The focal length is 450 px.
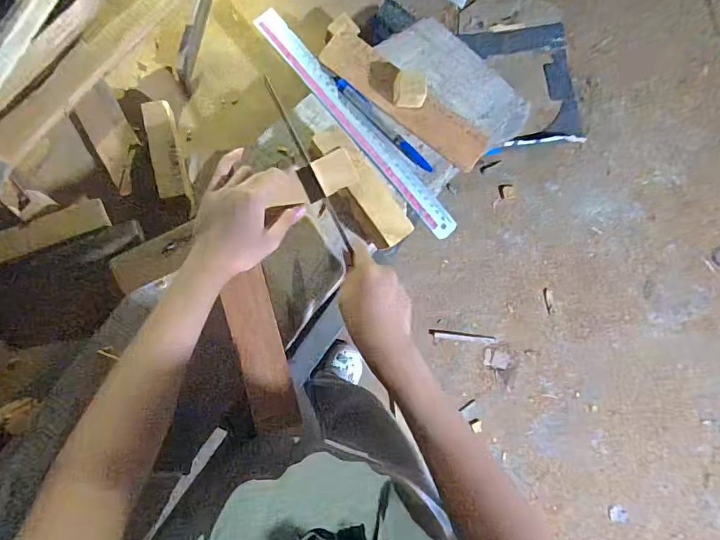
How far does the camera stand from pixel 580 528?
4.421ft

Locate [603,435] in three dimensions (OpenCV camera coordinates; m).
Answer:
(0.679, 0.471, 1.363)

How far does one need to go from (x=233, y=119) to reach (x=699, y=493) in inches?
65.84

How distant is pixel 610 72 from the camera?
1.480m

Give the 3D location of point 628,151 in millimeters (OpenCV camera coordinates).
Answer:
(767, -342, 1430)

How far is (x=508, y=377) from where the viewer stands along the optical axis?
4.375 ft

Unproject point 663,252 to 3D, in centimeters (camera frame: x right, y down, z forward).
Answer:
(88.6, -5.1, 146.2)

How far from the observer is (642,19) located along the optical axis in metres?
1.493

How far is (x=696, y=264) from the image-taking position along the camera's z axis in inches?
57.95

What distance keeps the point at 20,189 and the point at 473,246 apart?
3.612ft

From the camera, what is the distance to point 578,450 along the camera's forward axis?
53.55 inches

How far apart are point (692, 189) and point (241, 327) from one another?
1.519 m

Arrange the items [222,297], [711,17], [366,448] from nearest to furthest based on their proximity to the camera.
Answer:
[222,297] < [366,448] < [711,17]

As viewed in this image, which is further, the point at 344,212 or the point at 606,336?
the point at 606,336

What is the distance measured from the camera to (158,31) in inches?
20.42

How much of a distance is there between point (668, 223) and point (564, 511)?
2.936 feet

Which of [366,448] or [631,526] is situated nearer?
[366,448]

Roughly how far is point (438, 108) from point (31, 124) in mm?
450

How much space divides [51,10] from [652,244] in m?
1.569

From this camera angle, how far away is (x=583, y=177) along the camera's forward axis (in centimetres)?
140.3

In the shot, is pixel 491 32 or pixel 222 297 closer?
pixel 222 297

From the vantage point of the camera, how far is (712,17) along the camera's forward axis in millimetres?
1505

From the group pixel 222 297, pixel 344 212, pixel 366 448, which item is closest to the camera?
pixel 222 297
